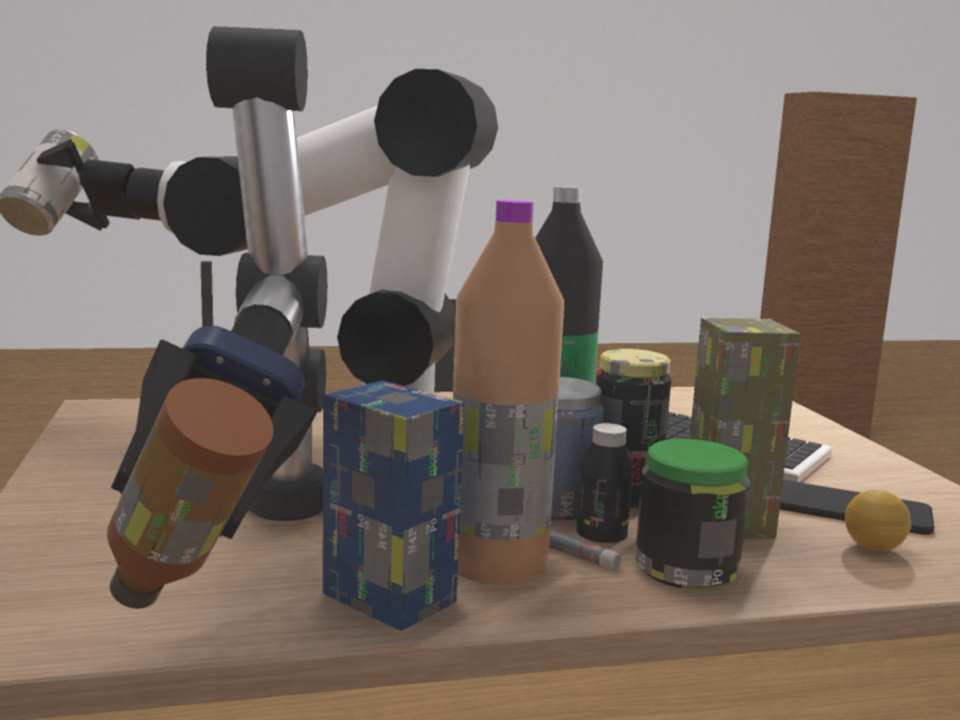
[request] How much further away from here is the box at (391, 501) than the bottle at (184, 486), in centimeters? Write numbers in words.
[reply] Nineteen centimetres
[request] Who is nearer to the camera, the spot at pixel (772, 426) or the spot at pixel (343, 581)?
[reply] The spot at pixel (343, 581)
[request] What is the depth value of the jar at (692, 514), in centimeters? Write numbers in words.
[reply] Seventy-seven centimetres
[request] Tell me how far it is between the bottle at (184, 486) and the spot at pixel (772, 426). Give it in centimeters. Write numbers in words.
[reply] Fifty-seven centimetres
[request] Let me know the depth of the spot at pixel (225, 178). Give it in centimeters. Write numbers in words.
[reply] One hundred two centimetres
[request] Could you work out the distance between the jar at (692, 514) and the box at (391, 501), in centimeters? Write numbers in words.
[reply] Twenty-five centimetres
